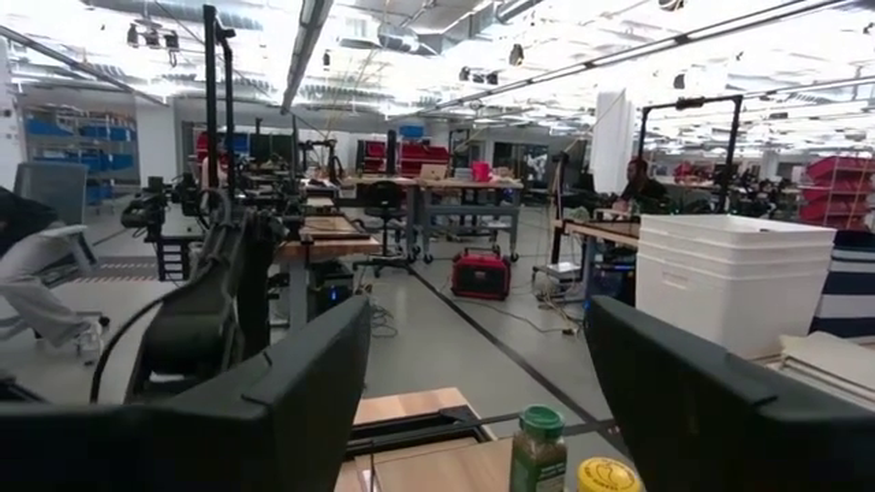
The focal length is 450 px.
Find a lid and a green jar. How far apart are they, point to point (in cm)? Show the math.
Lid: at (542, 422), depth ≈ 44.1 cm
Green jar: at (539, 455), depth ≈ 43.2 cm
Difference in the image plane ≈ 2.9 cm
Depth difference = 44.1 - 43.2 = 0.9 cm
Straight-line distance = √(difference in the image plane² + depth difference²) = √(2.9² + 0.9²) = 3.0 cm
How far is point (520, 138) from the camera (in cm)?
584.5
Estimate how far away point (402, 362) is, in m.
2.900
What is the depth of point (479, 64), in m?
5.616
